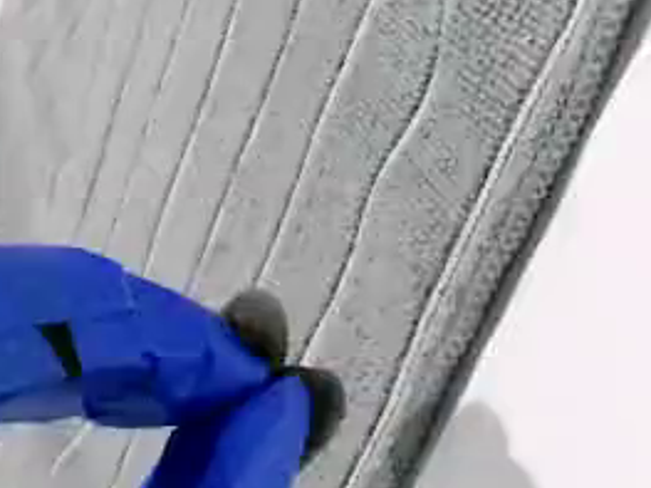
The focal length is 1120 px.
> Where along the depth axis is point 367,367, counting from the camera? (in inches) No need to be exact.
Looks like 7 inches.
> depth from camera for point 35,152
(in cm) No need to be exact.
It's roughly 36 centimeters from the lens.
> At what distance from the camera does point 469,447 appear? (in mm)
148 millimeters or so.
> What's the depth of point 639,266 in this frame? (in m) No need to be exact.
It's roughly 0.13 meters from the lens.
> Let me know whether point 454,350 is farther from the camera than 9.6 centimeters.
yep
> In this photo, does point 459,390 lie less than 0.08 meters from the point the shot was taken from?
nope
